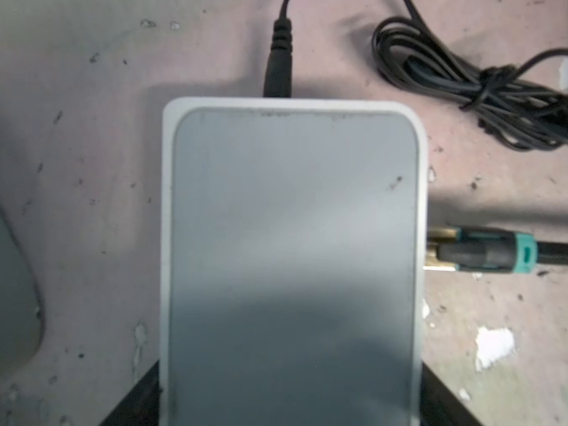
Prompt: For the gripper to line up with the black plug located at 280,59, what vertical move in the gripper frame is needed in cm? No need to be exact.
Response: In the tool frame, the up-or-down offset from the tool line to the black plug located at 280,59 is 8 centimeters up.

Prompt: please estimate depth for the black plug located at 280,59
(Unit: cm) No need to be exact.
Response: The depth at the black plug located at 280,59 is 8 centimeters.

